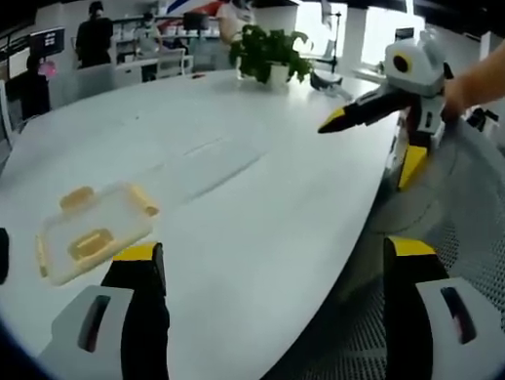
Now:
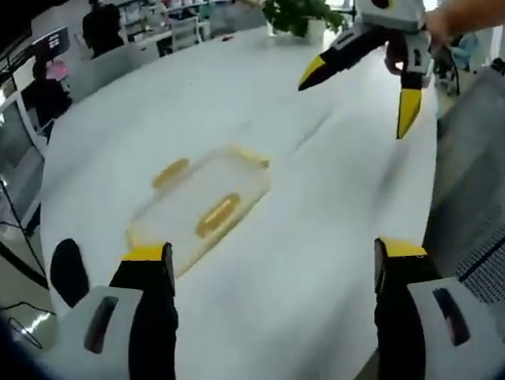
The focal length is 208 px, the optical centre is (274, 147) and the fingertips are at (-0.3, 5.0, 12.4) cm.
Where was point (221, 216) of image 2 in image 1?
[92, 246]
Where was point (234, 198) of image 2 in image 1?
[105, 235]
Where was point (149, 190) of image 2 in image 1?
[59, 208]
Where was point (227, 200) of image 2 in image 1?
[97, 235]
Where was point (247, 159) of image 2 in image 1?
[138, 202]
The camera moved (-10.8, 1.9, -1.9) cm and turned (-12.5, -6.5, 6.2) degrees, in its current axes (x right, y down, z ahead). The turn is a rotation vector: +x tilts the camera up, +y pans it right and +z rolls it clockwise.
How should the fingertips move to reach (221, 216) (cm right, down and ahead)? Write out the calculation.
Match in image 1: (92, 246)
Lens distortion: too large to triangulate
Depth by eye ≈ 19.1 cm
Right of the camera ≈ -5.2 cm
Down from the camera ≈ 6.7 cm
Offset = (right, down, depth) − fingertips = (-5.2, 6.7, 19.1) − (-0.3, 5.0, 12.4) = (-4.9, 1.7, 6.7) cm
Between the fingers? no
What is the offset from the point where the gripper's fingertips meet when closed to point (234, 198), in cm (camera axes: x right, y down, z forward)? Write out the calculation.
Match in image 1: (105, 235)
Lens distortion: too large to triangulate
Depth by eye ≈ 20.2 cm
Right of the camera ≈ -4.0 cm
Down from the camera ≈ 5.1 cm
Offset = (right, down, depth) − fingertips = (-4.0, 5.1, 20.2) − (-0.3, 5.0, 12.4) = (-3.7, 0.1, 7.8) cm
Between the fingers? no
